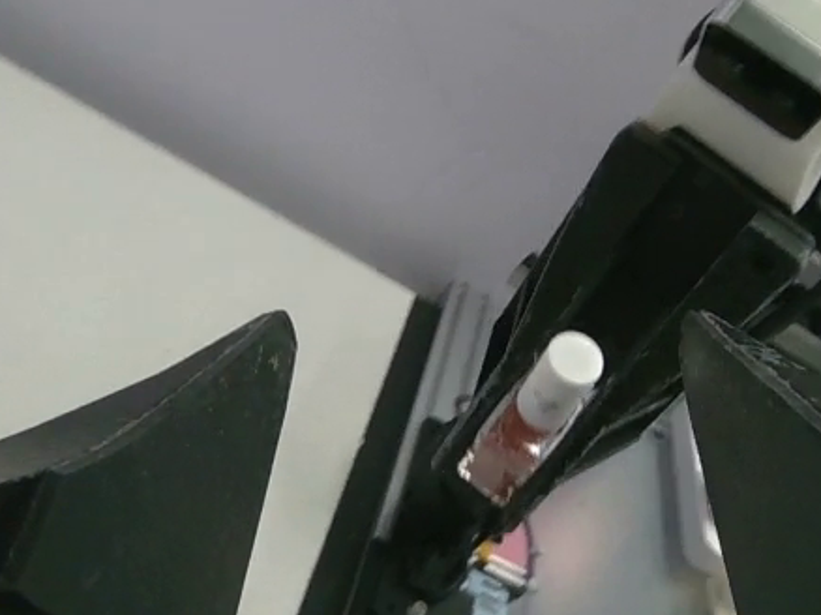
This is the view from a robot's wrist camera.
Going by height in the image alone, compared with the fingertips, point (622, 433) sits lower.
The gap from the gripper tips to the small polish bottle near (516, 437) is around 8 centimetres.
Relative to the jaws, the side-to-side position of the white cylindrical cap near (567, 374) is 2 centimetres right.
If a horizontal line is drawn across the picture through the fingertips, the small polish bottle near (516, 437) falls below it.
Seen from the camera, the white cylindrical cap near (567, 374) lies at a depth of 19 centimetres.
